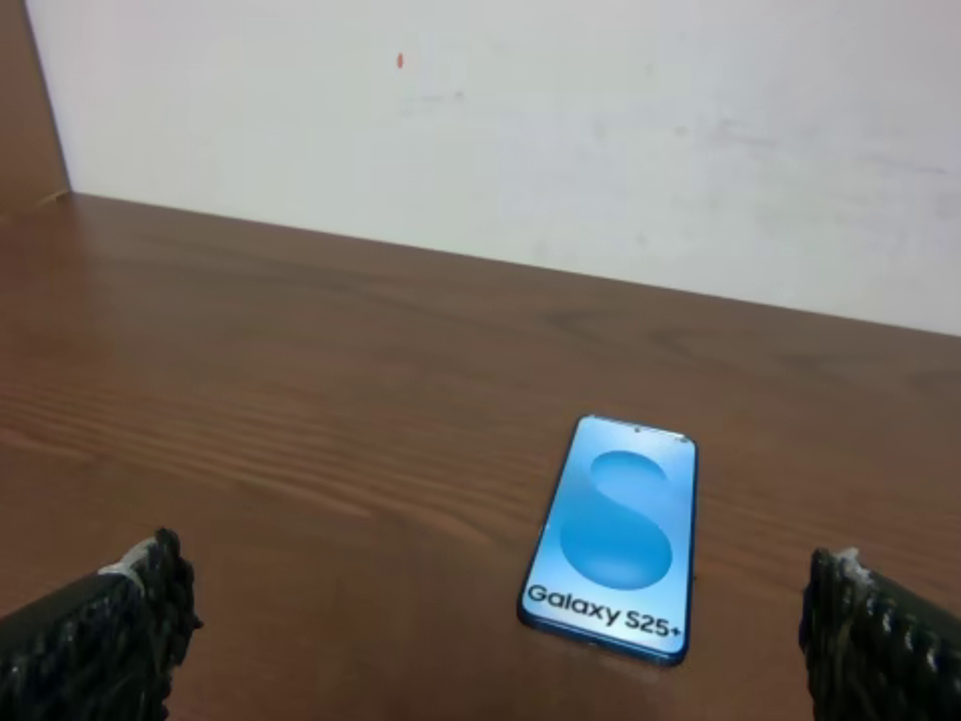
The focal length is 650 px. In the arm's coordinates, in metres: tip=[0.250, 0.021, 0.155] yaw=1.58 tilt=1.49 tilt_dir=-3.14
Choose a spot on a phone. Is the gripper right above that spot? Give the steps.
Phone: at (613, 539)
Going straight down, the gripper lands: below the picture
Offset right in the picture ~ 0.071 m
Offset up in the picture ~ 0.166 m
Picture right, in the arm's axes = (cos(yaw), sin(yaw)) = (cos(1.58), sin(1.58)) = (-0.009, 1.000)
Picture up, in the arm's axes = (-sin(yaw), cos(yaw)) = (-1.000, -0.009)
Move = offset right * picture right + offset up * picture up = 0.071 * (-0.009, 1.000) + 0.166 * (-1.000, -0.009) = (-0.167, 0.070) m
New position = tip + move = (0.250, 0.021) + (-0.167, 0.070) = (0.083, 0.091) m
Length of the move = sqrt((-0.167)**2 + 0.070**2) = 0.181 m
Lined up (within 0.02 m)? 0.181 >= 0.02, so no
